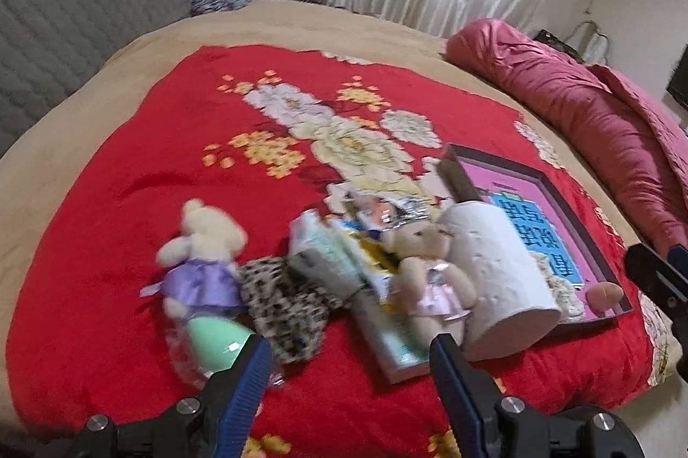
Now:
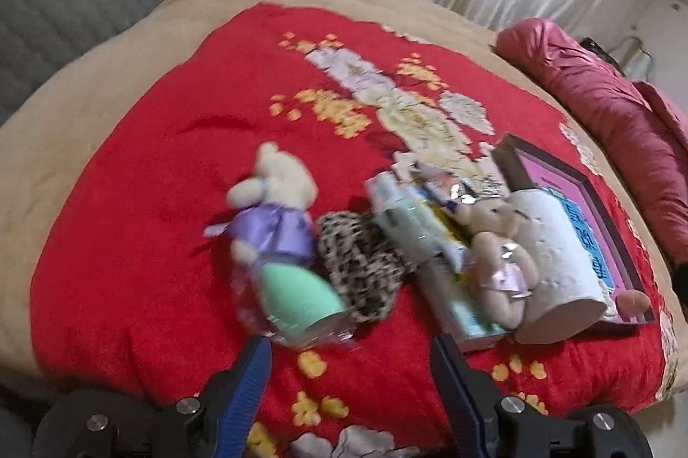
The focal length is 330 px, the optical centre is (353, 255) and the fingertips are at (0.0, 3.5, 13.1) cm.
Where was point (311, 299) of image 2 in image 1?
[231, 348]
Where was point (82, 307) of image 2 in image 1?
[48, 367]
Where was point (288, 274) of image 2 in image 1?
[210, 327]
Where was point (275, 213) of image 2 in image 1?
[198, 269]
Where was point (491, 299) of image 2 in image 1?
[421, 325]
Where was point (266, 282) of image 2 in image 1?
[192, 336]
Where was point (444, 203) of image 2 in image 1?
[368, 233]
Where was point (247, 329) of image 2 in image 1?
[183, 379]
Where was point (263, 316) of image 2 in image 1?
[194, 367]
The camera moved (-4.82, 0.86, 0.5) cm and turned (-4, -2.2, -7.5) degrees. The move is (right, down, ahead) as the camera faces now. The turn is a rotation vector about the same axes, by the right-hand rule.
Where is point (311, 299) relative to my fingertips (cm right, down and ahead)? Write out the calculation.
Same point in image 1: (231, 348)
Lens distortion: too large to triangulate
Depth by eye ≈ 18.4 cm
Right of the camera = (x - centre x) × depth / focal length = (311 - 353) × 18.4 / 330 = -2.3 cm
Down from the camera = (y - centre y) × depth / focal length = (299 - 255) × 18.4 / 330 = 2.5 cm
From the fingertips = (right, down, depth) - fingertips = (-2.3, 2.5, 18.4) - (0.0, 3.5, 13.1) = (-2.3, -1.0, 5.3) cm
Between the fingers? no
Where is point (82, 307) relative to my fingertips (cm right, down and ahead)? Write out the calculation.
Same point in image 1: (48, 367)
Lens distortion: too large to triangulate
Depth by eye ≈ 15.2 cm
Right of the camera ≈ -16.9 cm
Down from the camera ≈ 3.2 cm
From the fingertips = (right, down, depth) - fingertips = (-16.9, 3.2, 15.2) - (0.0, 3.5, 13.1) = (-16.9, -0.3, 2.1) cm
Between the fingers? no
